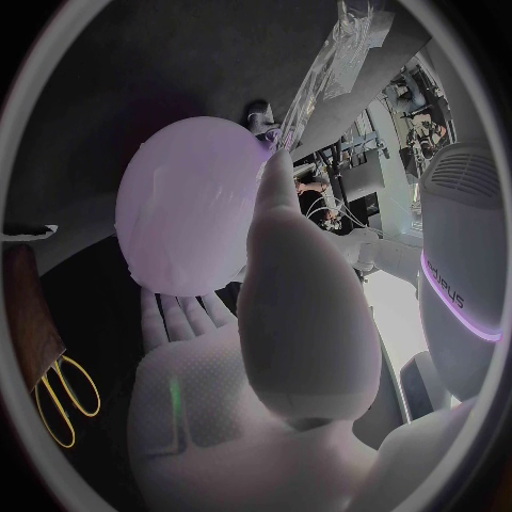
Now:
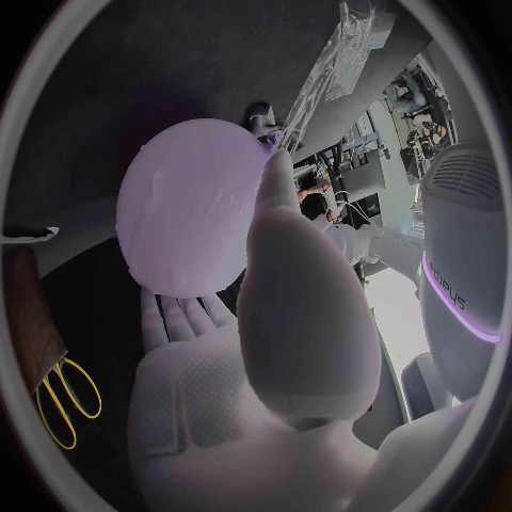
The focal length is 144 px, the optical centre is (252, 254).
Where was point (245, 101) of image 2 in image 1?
[244, 99]
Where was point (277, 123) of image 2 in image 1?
[276, 121]
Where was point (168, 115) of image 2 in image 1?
[167, 113]
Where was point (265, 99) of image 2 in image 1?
[263, 97]
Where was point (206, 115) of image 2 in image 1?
[205, 113]
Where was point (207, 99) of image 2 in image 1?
[206, 97]
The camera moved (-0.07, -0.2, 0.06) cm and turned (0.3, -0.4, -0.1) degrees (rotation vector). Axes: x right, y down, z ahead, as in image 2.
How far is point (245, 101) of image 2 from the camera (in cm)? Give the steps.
Match in image 1: (244, 99)
Lens distortion: small
Without the rotation = (244, 99) rotated by (-0.3, 0.4, 0.1) degrees = (245, 101)
Parallax in x = 245 - 245 = 0 px, too small to triangulate
Estimated depth ≈ 13.0 cm
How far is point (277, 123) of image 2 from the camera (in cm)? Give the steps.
Match in image 1: (276, 121)
Lens distortion: too large to triangulate
Estimated depth ≈ 20.4 cm
